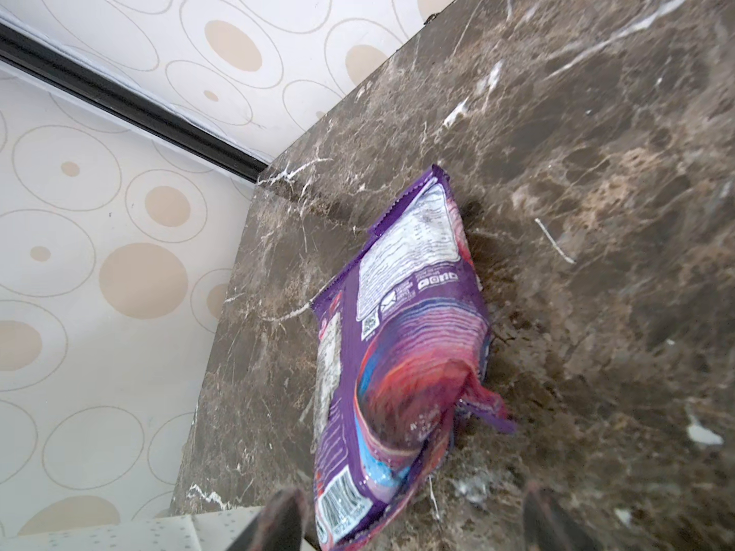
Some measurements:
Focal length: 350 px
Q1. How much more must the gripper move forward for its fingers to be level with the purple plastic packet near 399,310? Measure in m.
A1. Looks like 0.059 metres.

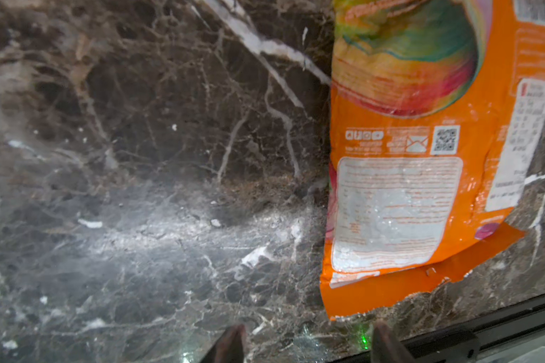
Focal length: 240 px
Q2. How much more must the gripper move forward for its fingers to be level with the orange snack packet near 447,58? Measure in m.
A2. Looks like 0.048 metres.

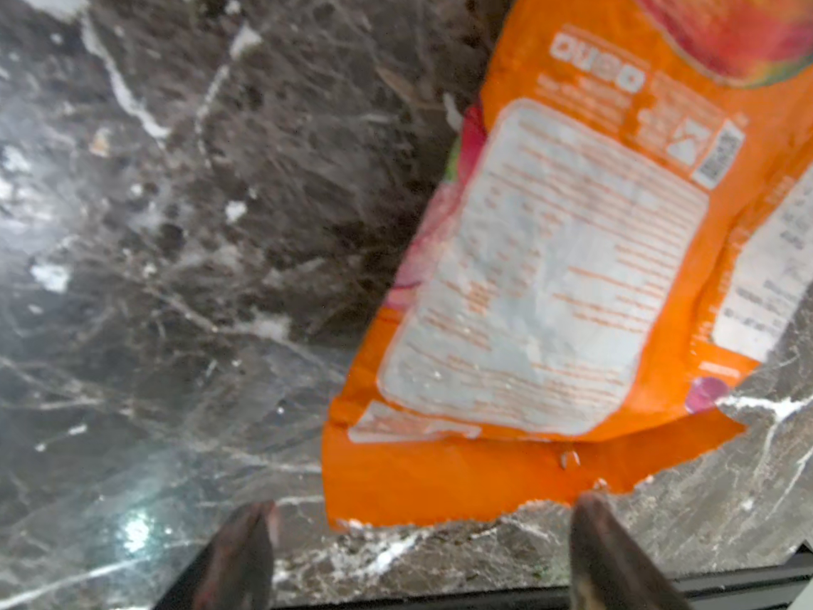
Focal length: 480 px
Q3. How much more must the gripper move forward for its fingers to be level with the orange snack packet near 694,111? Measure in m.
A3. Looks like 0.026 metres.

